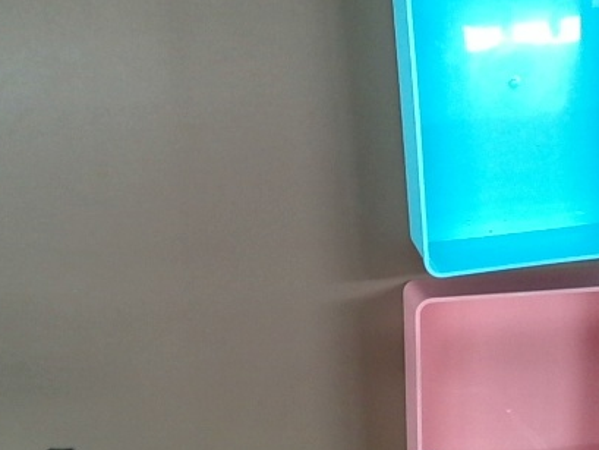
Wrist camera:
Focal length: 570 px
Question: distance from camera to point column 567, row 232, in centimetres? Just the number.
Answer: 56.8

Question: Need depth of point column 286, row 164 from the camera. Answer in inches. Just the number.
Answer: 22.5

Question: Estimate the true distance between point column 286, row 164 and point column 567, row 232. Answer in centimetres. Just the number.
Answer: 28.8

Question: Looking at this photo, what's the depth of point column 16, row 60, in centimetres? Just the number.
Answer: 55.2

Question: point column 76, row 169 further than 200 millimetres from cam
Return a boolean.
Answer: true

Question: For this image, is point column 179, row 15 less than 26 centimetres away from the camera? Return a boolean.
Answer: false

